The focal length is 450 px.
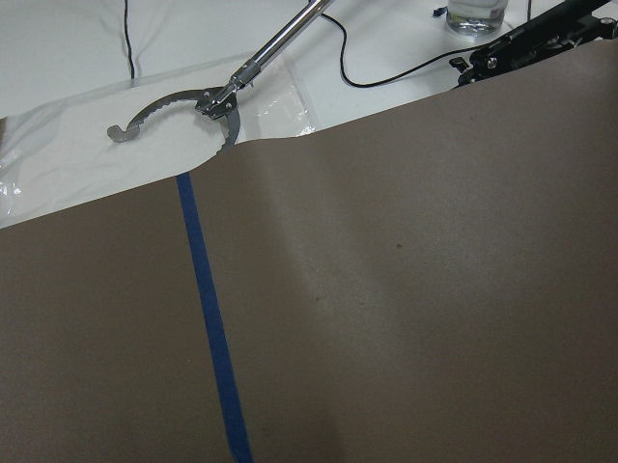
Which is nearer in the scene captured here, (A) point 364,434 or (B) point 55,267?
(A) point 364,434

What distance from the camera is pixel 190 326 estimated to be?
0.27 m

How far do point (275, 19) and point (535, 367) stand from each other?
1.845ft

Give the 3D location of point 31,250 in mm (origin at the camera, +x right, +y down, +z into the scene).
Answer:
(-193, 11, 312)

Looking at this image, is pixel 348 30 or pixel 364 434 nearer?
pixel 364 434

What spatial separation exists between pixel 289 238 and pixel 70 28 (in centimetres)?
60.3

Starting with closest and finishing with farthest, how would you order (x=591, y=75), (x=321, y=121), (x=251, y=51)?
(x=591, y=75) < (x=321, y=121) < (x=251, y=51)

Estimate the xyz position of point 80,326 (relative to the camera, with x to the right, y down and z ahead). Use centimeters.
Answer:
(-14.0, 5.7, 27.5)

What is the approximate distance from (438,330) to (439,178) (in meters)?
0.11

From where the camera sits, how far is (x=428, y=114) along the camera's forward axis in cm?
34.0

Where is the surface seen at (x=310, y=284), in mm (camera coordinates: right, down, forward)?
(1, 30, 271)

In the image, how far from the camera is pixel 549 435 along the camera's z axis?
21.2 centimetres

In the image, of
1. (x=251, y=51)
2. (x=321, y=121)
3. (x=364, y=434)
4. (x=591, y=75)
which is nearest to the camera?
(x=364, y=434)

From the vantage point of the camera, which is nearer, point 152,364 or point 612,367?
point 612,367

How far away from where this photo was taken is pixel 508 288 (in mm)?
255

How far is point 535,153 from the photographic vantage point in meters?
0.31

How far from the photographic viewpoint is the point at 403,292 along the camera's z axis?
0.26 meters

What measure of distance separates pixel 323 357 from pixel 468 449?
8.3 centimetres

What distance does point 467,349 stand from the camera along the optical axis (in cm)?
23.9

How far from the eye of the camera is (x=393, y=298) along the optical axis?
0.26 metres

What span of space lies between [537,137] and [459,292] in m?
0.14

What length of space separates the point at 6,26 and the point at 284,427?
0.78m

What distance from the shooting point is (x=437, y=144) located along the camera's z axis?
0.32 meters
